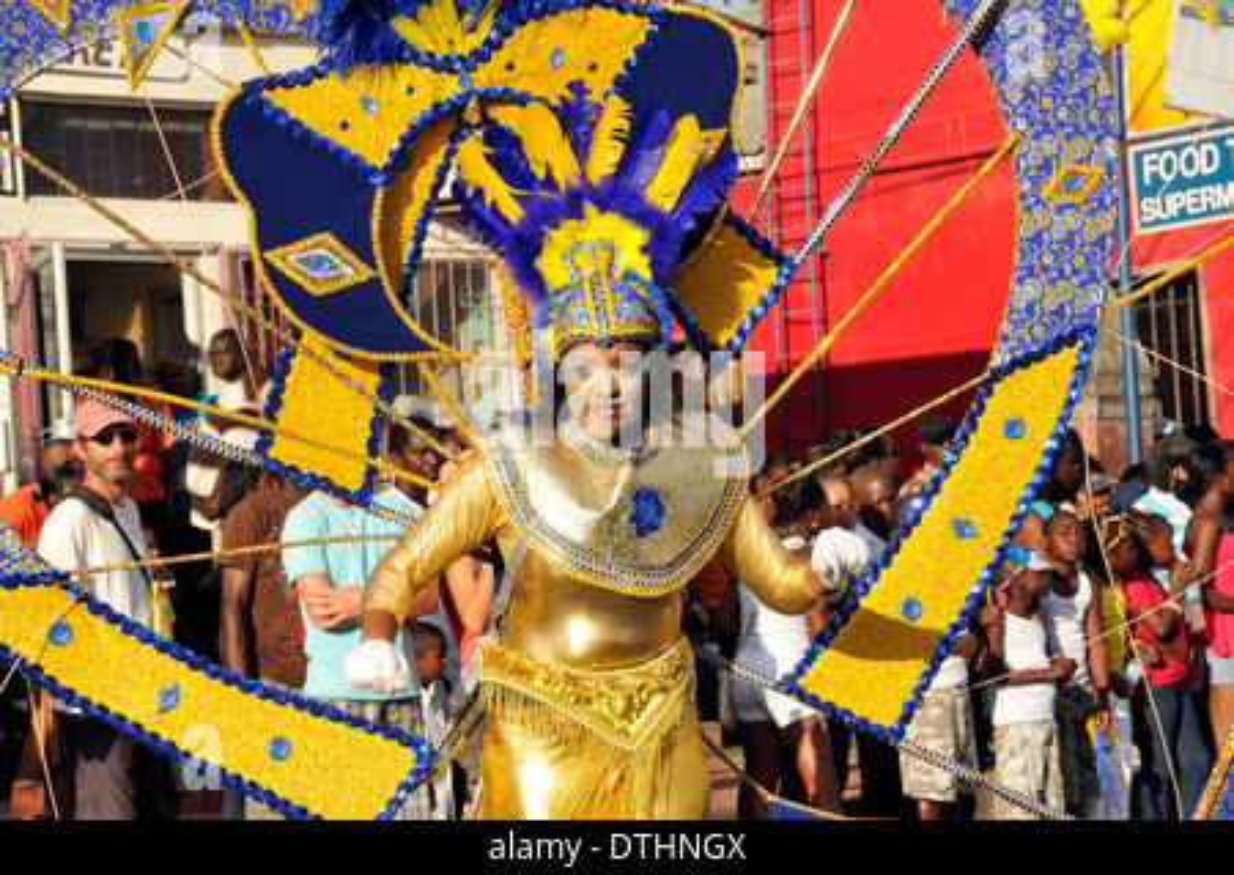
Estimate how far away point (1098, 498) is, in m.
7.707
